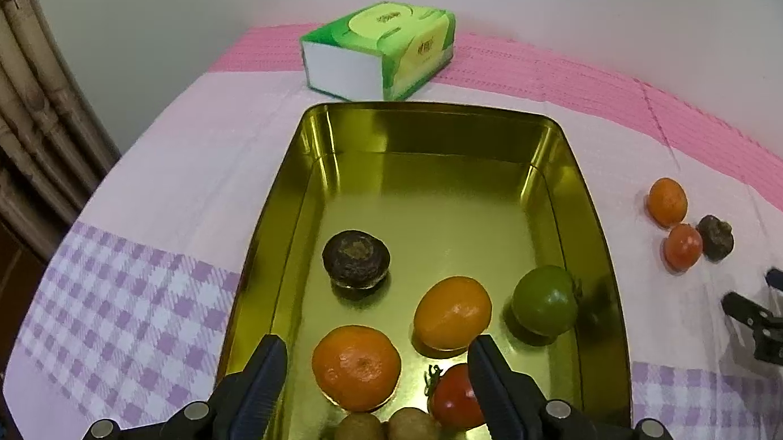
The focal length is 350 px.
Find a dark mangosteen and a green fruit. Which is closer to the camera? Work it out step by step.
Dark mangosteen: at (356, 258), depth ≈ 18.4 cm
Green fruit: at (545, 300), depth ≈ 15.8 cm
Depths: 15.8 < 18.4
Answer: green fruit
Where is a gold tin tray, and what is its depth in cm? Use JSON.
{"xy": [437, 133], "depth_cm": 23.4}
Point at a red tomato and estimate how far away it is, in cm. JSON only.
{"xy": [454, 398], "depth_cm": 14.1}
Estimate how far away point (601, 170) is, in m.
0.244
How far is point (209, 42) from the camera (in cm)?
48.5
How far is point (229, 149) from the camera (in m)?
0.277
